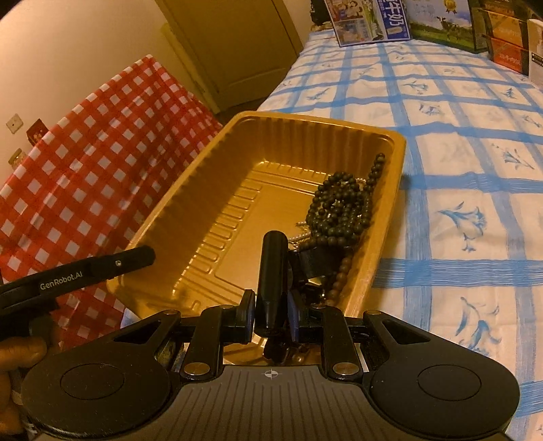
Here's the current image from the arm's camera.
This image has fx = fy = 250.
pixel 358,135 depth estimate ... 25.0 cm
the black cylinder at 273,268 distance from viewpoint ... 14.3 cm
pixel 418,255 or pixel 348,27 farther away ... pixel 348,27
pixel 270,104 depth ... 52.3 cm
